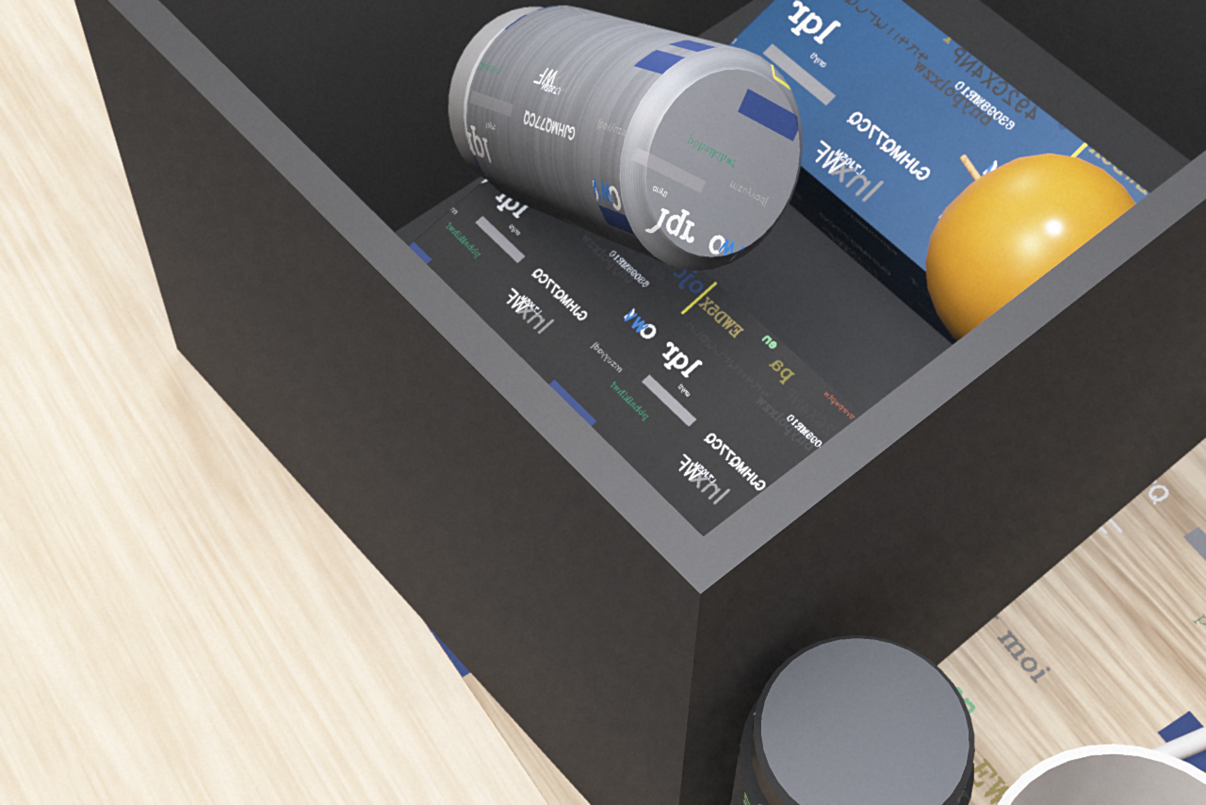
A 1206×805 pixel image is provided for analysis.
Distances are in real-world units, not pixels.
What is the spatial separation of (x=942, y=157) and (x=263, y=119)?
287mm

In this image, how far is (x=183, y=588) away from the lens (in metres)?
0.765

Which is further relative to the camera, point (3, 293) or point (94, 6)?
point (3, 293)

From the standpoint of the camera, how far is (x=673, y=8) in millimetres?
887

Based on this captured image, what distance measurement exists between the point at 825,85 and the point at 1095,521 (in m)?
0.198

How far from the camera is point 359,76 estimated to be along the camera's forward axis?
76.7 cm

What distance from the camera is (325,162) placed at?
2.586ft

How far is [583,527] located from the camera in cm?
55.8

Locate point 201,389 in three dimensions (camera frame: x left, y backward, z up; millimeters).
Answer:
(161, -814, 5)

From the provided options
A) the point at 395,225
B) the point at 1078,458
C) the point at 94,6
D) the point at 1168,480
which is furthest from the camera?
the point at 395,225

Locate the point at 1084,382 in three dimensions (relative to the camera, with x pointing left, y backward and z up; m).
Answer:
(-0.150, -0.631, 0.006)

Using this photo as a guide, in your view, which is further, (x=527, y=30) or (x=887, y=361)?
(x=887, y=361)

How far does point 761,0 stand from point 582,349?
27.3 cm

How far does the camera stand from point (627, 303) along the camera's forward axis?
0.730 m

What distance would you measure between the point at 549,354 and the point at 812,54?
0.575ft

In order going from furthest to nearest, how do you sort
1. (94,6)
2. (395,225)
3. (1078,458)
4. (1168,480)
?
(395,225) → (1168,480) → (1078,458) → (94,6)

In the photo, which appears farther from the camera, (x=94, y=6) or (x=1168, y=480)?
(x=1168, y=480)

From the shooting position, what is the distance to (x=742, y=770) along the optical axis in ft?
1.919

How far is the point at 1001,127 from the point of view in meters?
0.772

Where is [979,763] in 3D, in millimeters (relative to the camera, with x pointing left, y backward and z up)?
(-135, -728, -130)

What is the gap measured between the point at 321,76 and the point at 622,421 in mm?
173

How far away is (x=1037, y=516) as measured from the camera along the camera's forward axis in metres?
0.703

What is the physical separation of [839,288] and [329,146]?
21.8 cm
